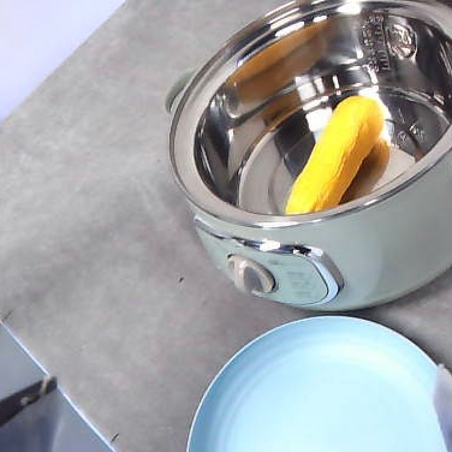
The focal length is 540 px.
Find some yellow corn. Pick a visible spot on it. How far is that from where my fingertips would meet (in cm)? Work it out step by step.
Where the fingertips would meet: pixel (253, 391), depth: about 13.4 cm
Yellow corn: pixel (349, 137), depth: about 42.0 cm
Forward = object depth - fingertip depth = 42.0 - 13.4 = 28.6 cm
Right of the fingertips: about 7.4 cm
Down from the fingertips: about -14.2 cm
Total distance = sqrt(forward^2 + right^2 + down^2) = sqrt(28.6^2 + 7.4^2 + (-14.2)^2) = 32.8 cm
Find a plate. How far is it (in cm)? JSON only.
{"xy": [317, 450], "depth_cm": 39.3}
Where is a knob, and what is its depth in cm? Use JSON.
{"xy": [250, 277], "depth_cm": 39.1}
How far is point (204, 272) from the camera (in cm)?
52.7
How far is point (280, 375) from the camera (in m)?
0.433
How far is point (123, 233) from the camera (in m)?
0.597
